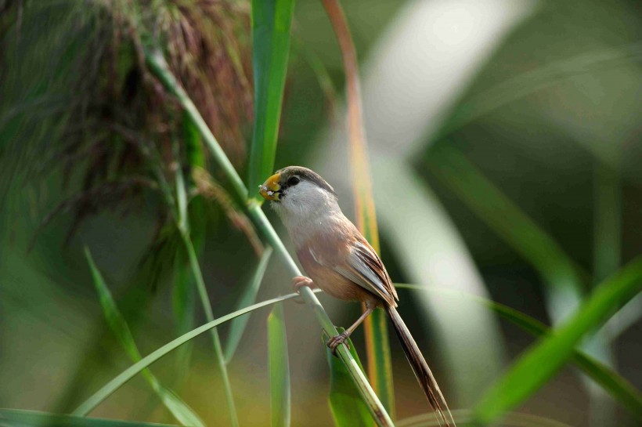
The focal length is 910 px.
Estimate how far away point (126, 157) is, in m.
0.710
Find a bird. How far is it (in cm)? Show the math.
Position in the image: (343, 262)
Opposite edges: (277, 171), (453, 425)
Apparent size = √((453 - 277)² + (425 - 171)²) = 309 px
True size ≈ 17.0 cm
Depth = focal length × true size / apparent size = 910 × 17.0 / 309 = 50.1 cm
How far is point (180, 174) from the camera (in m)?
0.664
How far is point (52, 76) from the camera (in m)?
0.678
